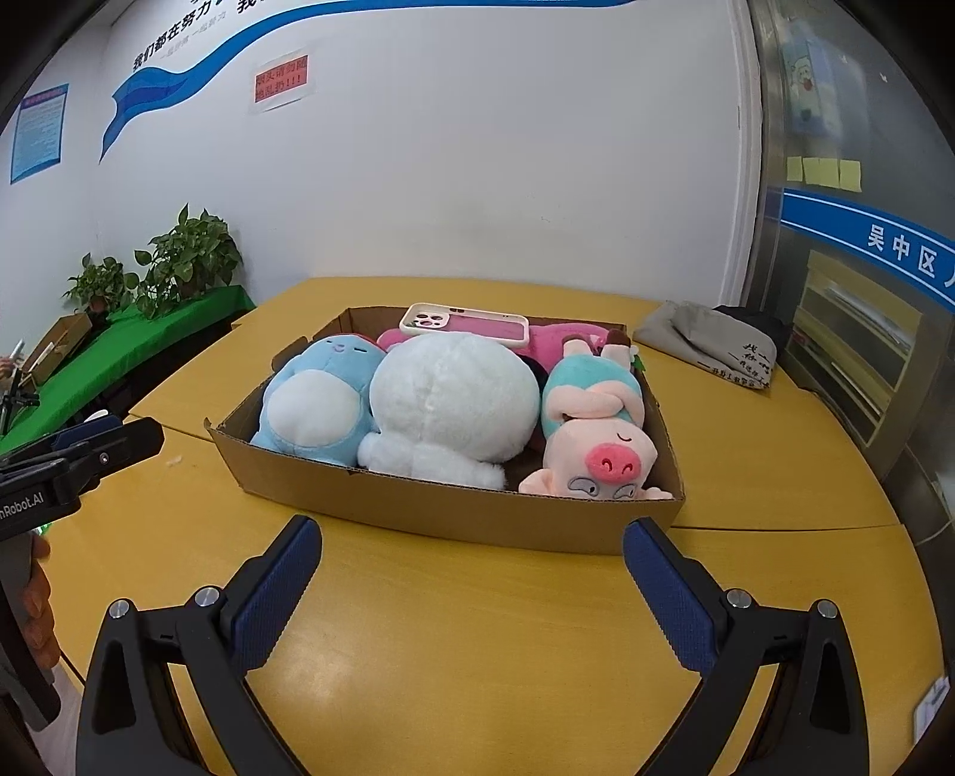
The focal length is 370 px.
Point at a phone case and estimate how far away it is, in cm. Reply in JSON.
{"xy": [512, 329], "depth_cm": 43.4}
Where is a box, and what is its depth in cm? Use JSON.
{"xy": [502, 518], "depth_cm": 28.8}
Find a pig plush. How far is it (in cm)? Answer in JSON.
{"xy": [598, 453], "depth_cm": 27.3}
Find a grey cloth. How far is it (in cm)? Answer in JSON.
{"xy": [704, 338], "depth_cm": 62.9}
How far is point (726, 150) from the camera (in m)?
0.626
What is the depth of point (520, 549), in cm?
31.2
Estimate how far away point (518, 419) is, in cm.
32.6
